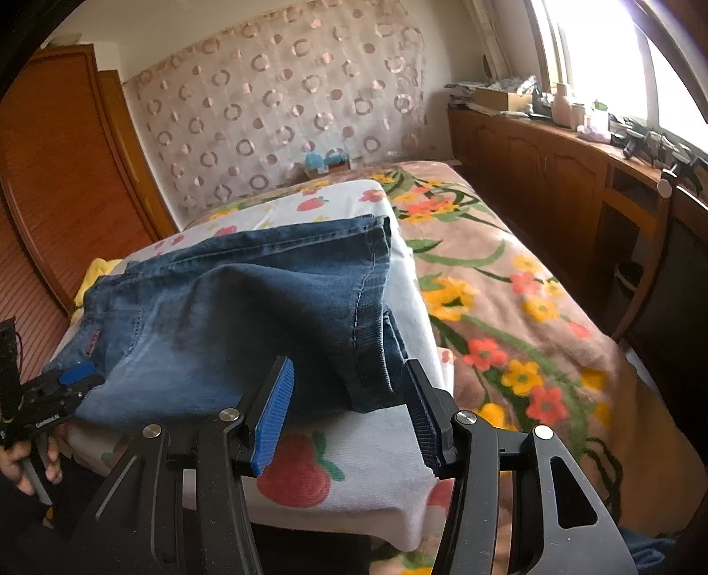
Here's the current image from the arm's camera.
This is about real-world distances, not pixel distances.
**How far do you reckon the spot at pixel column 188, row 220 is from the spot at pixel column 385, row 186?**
Around 189.7 centimetres

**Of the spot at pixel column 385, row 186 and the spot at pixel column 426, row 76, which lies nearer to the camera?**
The spot at pixel column 385, row 186

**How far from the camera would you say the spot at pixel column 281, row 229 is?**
Around 28.6 centimetres

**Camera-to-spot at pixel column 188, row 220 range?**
Around 212.4 centimetres

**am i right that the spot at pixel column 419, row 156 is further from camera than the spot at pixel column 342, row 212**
Yes

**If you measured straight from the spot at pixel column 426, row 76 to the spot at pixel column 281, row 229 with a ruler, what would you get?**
Around 208.6 centimetres

